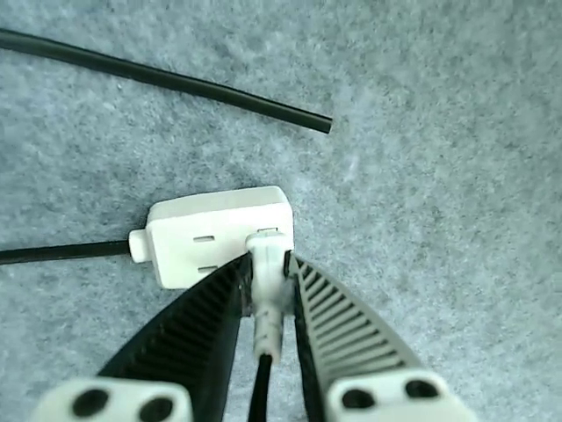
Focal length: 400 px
Measured in 3D, the distance from point (46, 319) to point (385, 290) is 5.6in.
Measured in 3D, the distance from point (308, 299) to point (222, 229) is 1.7in.
Measured in 3D, the distance from point (115, 232) to point (443, 274) is 5.7in.
Point (67, 181) sits 5.2in from the camera.
Looking at point (46, 319) and point (385, 290), the camera sits closer to point (46, 319).
From the camera, point (222, 229) is more distant than point (308, 299) by 1.1in.
Point (115, 232) has a depth from the camera of 5.7in.
The camera is separated from point (443, 274) by 7.4in.
